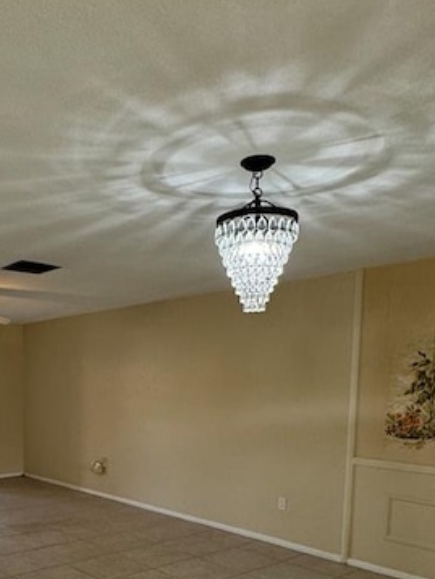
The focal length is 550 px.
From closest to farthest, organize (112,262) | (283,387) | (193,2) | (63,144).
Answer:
(193,2) < (63,144) < (112,262) < (283,387)

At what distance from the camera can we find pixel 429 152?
261cm

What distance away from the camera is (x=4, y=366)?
782cm

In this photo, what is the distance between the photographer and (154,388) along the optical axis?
246 inches

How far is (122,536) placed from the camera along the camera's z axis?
4964 mm

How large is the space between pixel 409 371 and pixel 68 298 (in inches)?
132

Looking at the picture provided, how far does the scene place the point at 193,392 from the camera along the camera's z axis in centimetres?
587

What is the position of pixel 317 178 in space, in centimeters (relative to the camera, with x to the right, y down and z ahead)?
(41, -44, 283)

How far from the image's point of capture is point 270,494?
511cm

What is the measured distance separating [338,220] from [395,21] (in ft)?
5.91

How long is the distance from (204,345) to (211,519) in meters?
1.83

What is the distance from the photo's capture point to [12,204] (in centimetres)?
293

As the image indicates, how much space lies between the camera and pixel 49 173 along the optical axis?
257 centimetres

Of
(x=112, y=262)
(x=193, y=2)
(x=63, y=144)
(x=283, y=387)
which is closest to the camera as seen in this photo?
(x=193, y=2)

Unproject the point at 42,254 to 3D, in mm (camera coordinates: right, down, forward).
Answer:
(-1261, -234, 4005)

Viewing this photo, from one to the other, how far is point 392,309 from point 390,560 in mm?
1957

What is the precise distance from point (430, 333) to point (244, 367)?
5.42 ft

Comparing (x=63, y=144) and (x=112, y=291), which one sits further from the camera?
(x=112, y=291)

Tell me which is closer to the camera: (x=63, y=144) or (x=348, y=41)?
(x=348, y=41)

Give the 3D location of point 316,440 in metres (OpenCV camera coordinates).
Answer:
(0.84, 1.34, 4.91)

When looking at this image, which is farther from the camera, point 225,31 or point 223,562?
point 223,562

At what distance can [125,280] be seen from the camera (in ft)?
16.6

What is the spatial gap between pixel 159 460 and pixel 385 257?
3.16m
